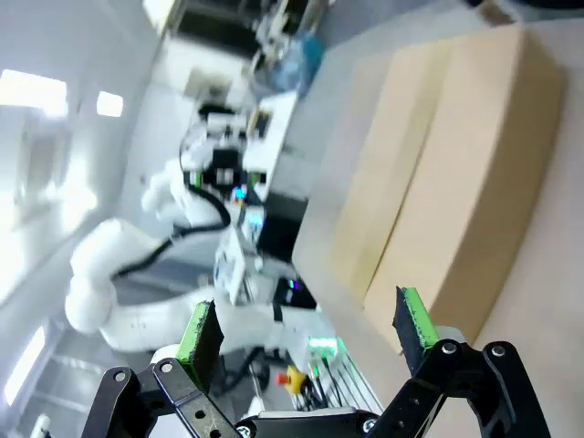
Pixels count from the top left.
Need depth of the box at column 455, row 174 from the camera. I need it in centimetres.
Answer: 30.1 centimetres
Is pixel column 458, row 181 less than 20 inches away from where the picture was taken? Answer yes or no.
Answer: Yes
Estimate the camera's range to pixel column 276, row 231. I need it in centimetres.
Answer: 180.2 centimetres
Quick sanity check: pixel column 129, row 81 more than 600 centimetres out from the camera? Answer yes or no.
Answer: No
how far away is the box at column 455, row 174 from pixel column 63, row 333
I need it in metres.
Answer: 4.213 metres
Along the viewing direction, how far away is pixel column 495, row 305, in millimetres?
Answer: 318 millimetres
